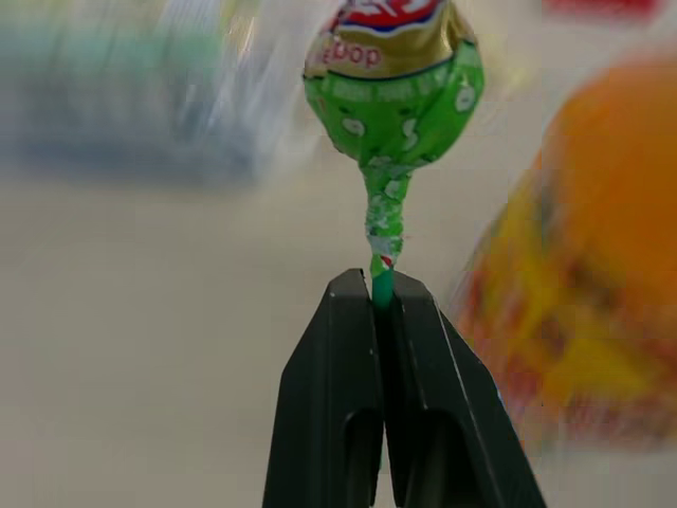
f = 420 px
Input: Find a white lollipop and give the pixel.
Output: Not in the image
Input: how far is it point <379, 325> to the green lollipop at pixel <394, 100>
Measure in cm. Digits only.
Output: 4.0
